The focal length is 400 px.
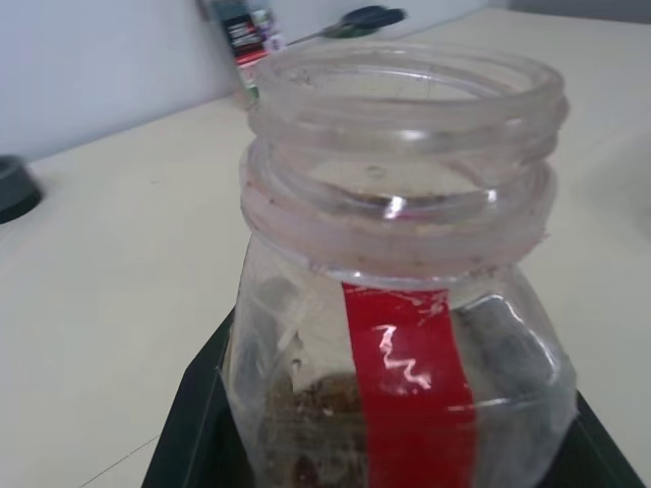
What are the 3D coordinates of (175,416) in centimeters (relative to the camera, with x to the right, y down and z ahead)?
(-2.4, 2.7, 6.4)

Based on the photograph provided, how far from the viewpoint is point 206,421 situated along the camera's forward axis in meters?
0.060

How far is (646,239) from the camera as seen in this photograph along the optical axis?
0.766 feet

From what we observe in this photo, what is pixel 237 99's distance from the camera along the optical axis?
495 mm

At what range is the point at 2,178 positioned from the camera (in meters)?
0.327

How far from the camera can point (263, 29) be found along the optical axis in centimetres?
43.3

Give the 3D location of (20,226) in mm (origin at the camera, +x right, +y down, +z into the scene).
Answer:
(-254, -17, 331)

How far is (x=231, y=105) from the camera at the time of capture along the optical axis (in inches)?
18.99

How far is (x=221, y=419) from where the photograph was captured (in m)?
0.062

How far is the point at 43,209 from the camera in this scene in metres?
0.347

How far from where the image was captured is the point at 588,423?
0.066m
